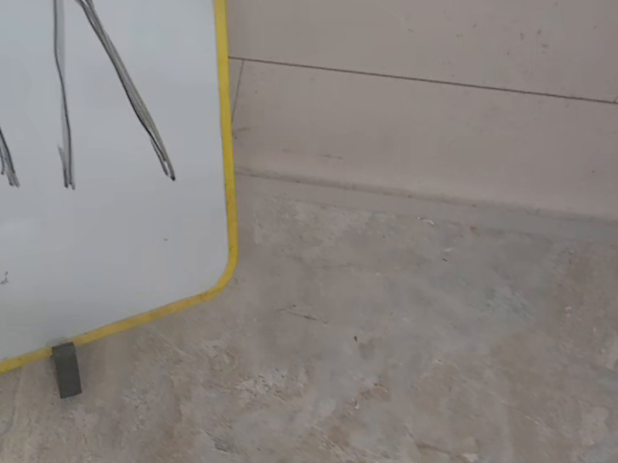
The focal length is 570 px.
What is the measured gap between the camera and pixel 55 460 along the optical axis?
0.884 feet

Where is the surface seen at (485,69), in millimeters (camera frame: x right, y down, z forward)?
(98, -87, 420)

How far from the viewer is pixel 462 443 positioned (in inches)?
13.44

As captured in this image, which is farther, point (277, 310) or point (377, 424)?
point (277, 310)

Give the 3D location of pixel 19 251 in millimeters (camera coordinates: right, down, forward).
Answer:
(-145, 7, 265)

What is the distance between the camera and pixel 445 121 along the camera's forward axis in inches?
17.33

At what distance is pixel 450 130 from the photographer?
1.462 ft

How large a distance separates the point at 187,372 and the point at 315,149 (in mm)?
192

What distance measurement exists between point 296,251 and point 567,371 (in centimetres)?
17.0

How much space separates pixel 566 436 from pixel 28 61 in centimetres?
33.9

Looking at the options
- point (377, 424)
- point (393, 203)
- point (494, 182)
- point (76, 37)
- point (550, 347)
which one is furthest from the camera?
point (494, 182)

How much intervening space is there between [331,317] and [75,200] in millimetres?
173

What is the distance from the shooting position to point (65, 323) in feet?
0.95

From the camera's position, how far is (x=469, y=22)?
40.1 cm

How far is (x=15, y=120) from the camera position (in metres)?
0.25

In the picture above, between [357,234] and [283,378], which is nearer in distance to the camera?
[283,378]

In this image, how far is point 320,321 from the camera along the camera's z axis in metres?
0.37

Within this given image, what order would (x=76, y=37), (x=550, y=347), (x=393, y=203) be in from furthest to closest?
(x=393, y=203), (x=550, y=347), (x=76, y=37)

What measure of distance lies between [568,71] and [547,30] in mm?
32

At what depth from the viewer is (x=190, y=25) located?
0.29 m

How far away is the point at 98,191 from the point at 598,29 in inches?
11.85

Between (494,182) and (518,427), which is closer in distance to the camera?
(518,427)

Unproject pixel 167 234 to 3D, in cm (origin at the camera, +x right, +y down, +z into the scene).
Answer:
(-7.8, 0.1, 31.1)
